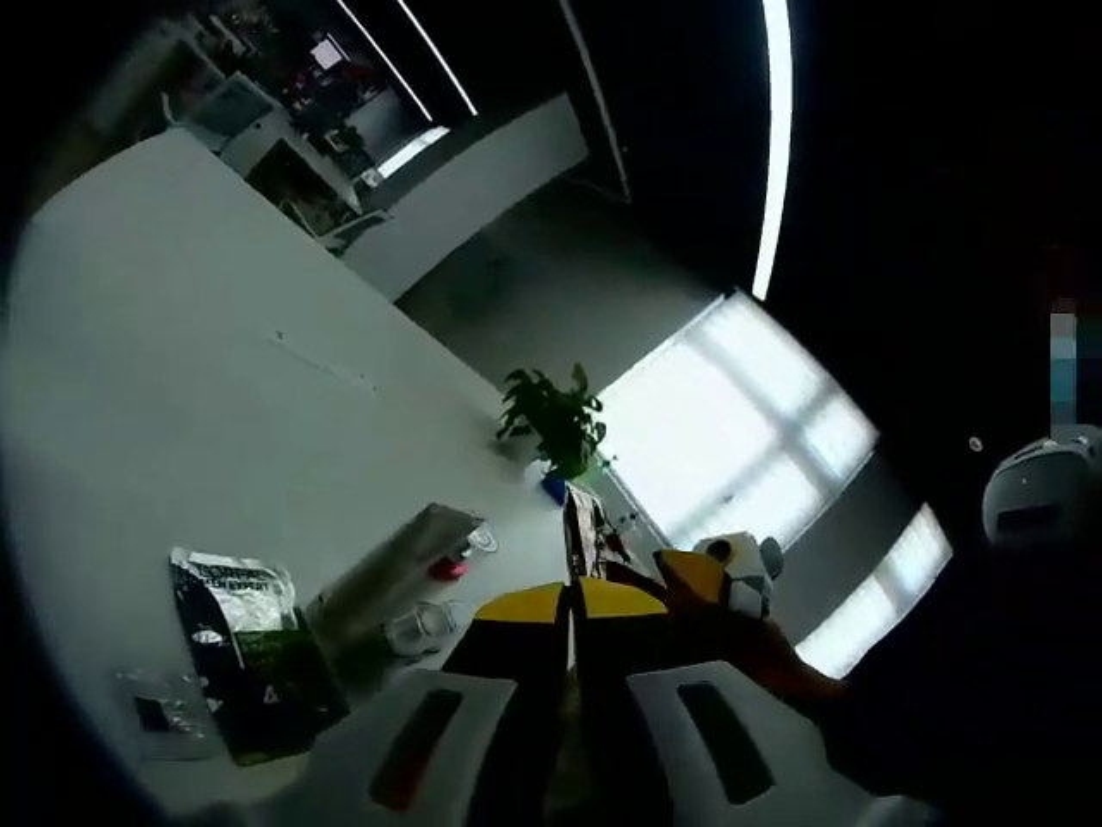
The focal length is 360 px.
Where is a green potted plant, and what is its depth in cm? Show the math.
Pixel: (541, 412)
Edge pixels: (546, 377), (555, 476)
Apparent size = sqrt((555 - 546)**2 + (476 - 377)**2) = 99 px
Real size ~ 33.7 cm
Depth = focal length * real size / apparent size = 360 * 33.7 / 99 = 122.5 cm
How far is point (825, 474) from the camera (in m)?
2.09
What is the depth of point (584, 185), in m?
3.61
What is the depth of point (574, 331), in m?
3.00
